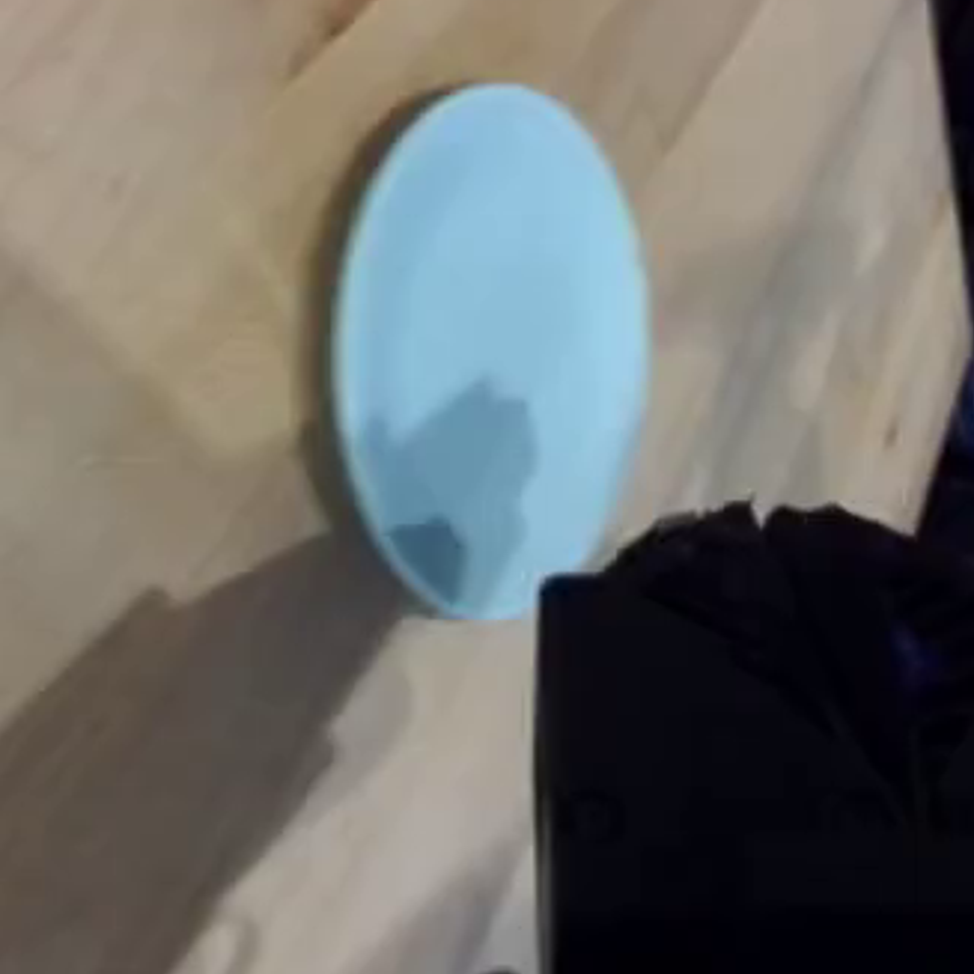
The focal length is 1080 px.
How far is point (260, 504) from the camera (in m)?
0.189
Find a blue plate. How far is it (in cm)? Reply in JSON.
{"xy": [492, 302], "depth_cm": 23.3}
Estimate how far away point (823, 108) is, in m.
0.407
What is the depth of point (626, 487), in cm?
30.2
